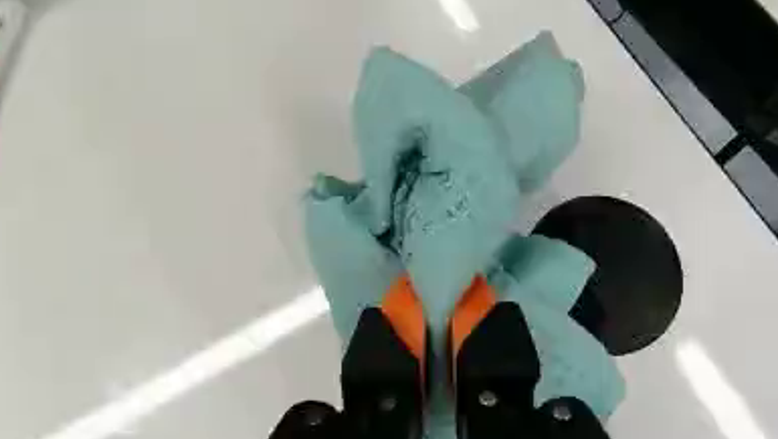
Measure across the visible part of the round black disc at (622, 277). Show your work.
True span ≈ 8.8 cm
Edge pixels: (583, 197), (653, 341)
Span in the image = sqrt((653 - 583)^2 + (341 - 197)^2) = 160 px
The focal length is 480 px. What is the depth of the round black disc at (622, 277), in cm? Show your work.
Distance from the camera = focal length * true span / span in the image = 480 * 8.8 / 160 = 26.4 cm
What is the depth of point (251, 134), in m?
0.304
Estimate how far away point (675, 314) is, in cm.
26.6
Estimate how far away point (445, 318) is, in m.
0.147
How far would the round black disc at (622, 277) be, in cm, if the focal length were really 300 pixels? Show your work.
Distance from the camera = focal length * true span / span in the image = 300 * 8.8 / 160 = 16.5 cm
